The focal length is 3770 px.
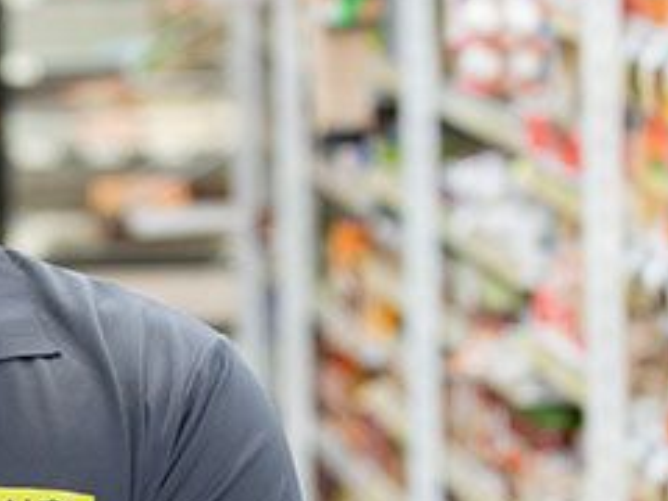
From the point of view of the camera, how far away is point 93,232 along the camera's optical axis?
34.9 ft

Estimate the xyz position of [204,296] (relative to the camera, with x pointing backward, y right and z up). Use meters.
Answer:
(-10.42, -0.36, -0.13)

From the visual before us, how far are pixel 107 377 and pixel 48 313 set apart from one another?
0.26ft

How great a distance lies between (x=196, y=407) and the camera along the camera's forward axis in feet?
8.91

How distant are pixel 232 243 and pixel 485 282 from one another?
363cm

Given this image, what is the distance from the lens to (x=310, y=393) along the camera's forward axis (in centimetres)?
889

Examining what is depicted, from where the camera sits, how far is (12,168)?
34.7 ft

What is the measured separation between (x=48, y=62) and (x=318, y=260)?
2132 mm

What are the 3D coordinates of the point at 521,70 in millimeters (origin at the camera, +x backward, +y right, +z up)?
(-6526, 318, 306)

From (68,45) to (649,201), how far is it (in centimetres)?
530

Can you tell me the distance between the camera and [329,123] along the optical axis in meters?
8.05

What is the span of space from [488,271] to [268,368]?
244cm

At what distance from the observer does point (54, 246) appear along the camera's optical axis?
34.6 ft

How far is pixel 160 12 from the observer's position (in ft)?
35.0

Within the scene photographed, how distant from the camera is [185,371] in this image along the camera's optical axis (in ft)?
8.93

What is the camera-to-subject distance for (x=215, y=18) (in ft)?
34.4

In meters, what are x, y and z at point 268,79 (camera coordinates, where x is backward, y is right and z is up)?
(-9.39, -0.16, 0.42)

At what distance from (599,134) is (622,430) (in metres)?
0.46
